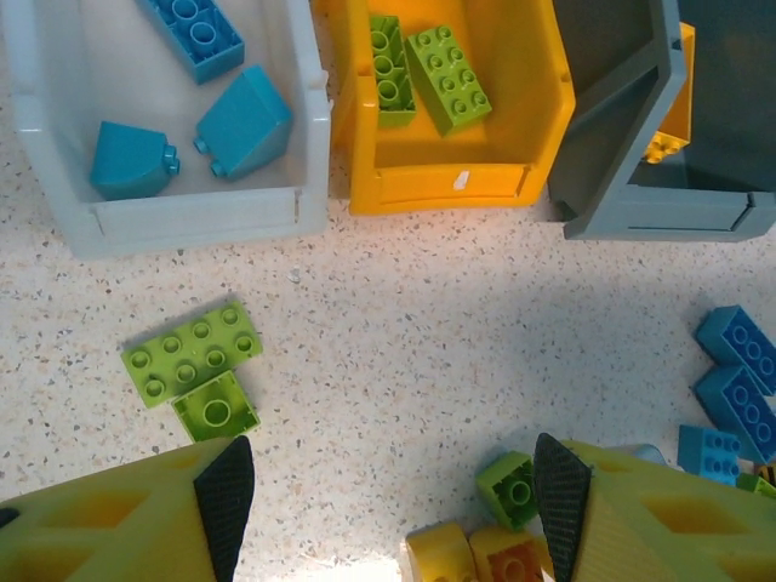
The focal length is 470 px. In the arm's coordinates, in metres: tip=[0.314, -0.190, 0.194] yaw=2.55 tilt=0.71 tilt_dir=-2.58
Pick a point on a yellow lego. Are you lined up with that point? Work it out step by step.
Yellow lego: pixel (440, 552)
Going straight down, the gripper lands at: (289, 403)
Offset right in the image ~ 0.083 m
Offset up in the image ~ -0.081 m
Image right, in the arm's axes = (cos(yaw), sin(yaw)) = (cos(2.55), sin(2.55)) = (-0.830, 0.558)
Image up, in the arm's axes = (-sin(yaw), cos(yaw)) = (-0.558, -0.830)
Move = offset right * image right + offset up * image up = 0.083 * (-0.830, 0.558) + (-0.081) * (-0.558, -0.830) = (-0.024, 0.114) m
New position = tip + move = (0.314, -0.190) + (-0.024, 0.114) = (0.290, -0.076) m
Length of the move = sqrt((-0.024)**2 + 0.114**2) = 0.116 m
Lined up (within 0.02 m)? 0.116 >= 0.02, so no
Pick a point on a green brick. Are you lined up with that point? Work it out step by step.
Green brick: pixel (187, 357)
Going straight down, the gripper lands at: (289, 403)
Offset right in the image ~ -0.055 m
Offset up in the image ~ 0.024 m
Image right, in the arm's axes = (cos(yaw), sin(yaw)) = (cos(2.55), sin(2.55)) = (-0.830, 0.558)
Image up, in the arm's axes = (-sin(yaw), cos(yaw)) = (-0.558, -0.830)
Move = offset right * image right + offset up * image up = -0.055 * (-0.830, 0.558) + 0.024 * (-0.558, -0.830) = (0.032, -0.051) m
New position = tip + move = (0.314, -0.190) + (0.032, -0.051) = (0.346, -0.241) m
Length of the move = sqrt(0.032**2 + (-0.051)**2) = 0.060 m
Lined up (within 0.02 m)? 0.060 >= 0.02, so no
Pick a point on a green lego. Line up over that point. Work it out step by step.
Green lego: pixel (445, 79)
Going straight down, the gripper lands at: (289, 403)
Offset right in the image ~ 0.083 m
Offset up in the image ~ 0.197 m
Image right, in the arm's axes = (cos(yaw), sin(yaw)) = (cos(2.55), sin(2.55)) = (-0.830, 0.558)
Image up, in the arm's axes = (-sin(yaw), cos(yaw)) = (-0.558, -0.830)
Move = offset right * image right + offset up * image up = 0.083 * (-0.830, 0.558) + 0.197 * (-0.558, -0.830) = (-0.179, -0.117) m
New position = tip + move = (0.314, -0.190) + (-0.179, -0.117) = (0.135, -0.307) m
Length of the move = sqrt((-0.179)**2 + (-0.117)**2) = 0.214 m
Lined up before the move (within 0.02 m)? 0.214 >= 0.02, so no
